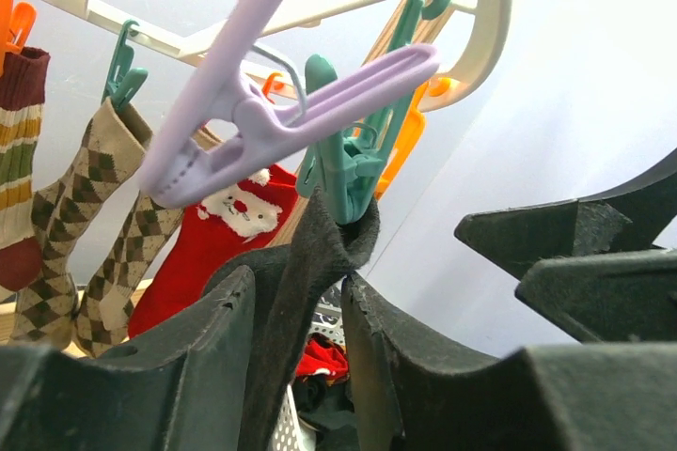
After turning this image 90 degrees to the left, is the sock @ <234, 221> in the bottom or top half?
bottom
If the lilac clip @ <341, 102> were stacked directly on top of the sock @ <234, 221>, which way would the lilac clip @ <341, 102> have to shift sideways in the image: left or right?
left
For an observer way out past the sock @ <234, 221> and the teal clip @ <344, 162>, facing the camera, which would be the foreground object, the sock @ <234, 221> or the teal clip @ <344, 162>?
the sock
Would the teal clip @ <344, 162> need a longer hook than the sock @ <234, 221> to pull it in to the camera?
no
